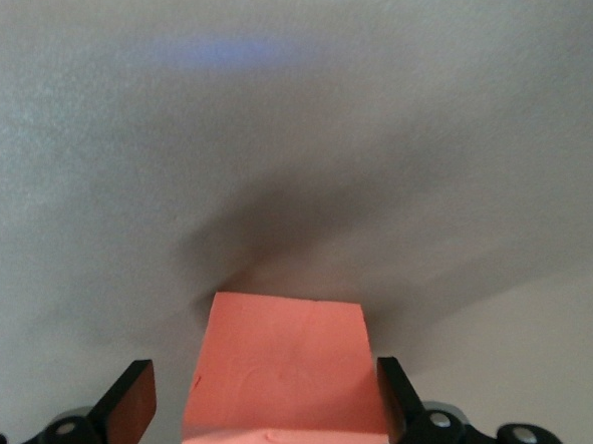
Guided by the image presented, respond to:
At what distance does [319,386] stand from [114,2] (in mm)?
135

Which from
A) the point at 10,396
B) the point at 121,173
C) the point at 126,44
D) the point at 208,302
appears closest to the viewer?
the point at 126,44

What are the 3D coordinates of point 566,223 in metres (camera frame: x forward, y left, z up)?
(0.151, -0.105, 0.000)

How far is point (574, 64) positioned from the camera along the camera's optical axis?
0.123 meters

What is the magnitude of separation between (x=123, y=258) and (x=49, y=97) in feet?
0.209

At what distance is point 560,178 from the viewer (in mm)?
142

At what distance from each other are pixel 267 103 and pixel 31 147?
8.3 centimetres

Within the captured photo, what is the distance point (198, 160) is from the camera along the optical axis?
13.5 centimetres

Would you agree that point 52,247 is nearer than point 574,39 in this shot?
No

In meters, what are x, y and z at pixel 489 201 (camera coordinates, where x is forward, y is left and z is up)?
(0.145, -0.072, 0.008)

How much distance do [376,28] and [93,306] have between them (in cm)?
15.5

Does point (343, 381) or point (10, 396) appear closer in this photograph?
point (343, 381)

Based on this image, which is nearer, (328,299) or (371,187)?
(371,187)

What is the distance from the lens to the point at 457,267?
6.29 inches

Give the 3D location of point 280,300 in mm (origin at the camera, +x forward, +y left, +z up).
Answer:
(164, 7, -33)

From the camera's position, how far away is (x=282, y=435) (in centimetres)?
11.7

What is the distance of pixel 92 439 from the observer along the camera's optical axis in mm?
97

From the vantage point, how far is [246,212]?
146 millimetres

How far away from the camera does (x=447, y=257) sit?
0.157 m

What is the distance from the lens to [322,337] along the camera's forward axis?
14.9cm

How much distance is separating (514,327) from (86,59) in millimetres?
201

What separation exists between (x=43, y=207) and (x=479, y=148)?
15.9 cm

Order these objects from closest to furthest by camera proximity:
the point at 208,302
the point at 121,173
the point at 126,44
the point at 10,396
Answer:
the point at 126,44 → the point at 121,173 → the point at 208,302 → the point at 10,396
